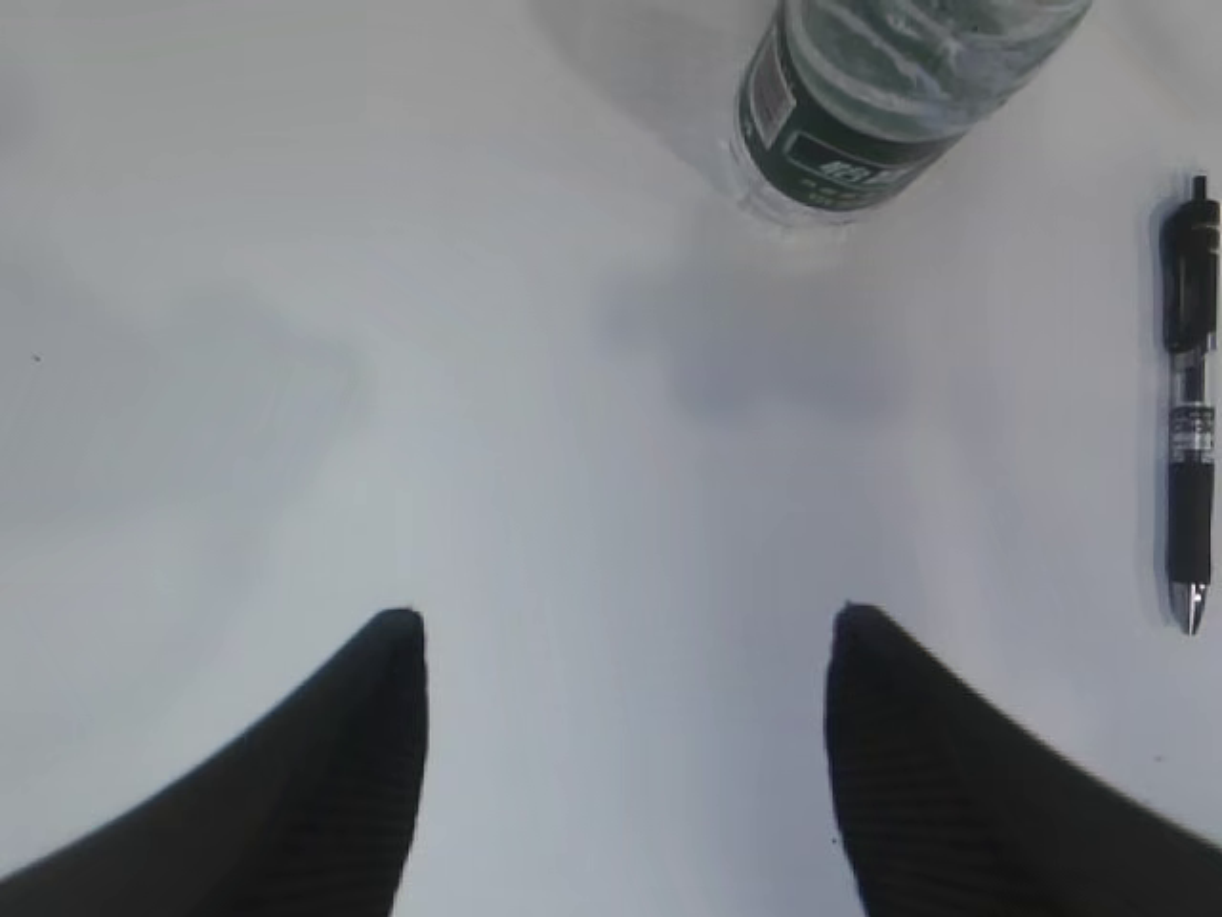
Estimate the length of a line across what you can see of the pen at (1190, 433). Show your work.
Actual span ≈ 14.1 cm
Edge pixels: (1190, 180), (1190, 635)
Span in pixels = 635 − 180 = 455 px
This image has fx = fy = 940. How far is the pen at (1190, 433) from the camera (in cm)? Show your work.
Distance from the camera = focal length × actual span ÷ span in pixels = 940 × 14.1 ÷ 455 = 29.1 cm
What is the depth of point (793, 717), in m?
0.279
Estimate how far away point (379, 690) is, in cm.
9.8
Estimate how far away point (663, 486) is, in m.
0.280
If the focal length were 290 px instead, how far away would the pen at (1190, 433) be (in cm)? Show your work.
Distance from the camera = focal length × actual span ÷ span in pixels = 290 × 14.1 ÷ 455 = 9.0 cm
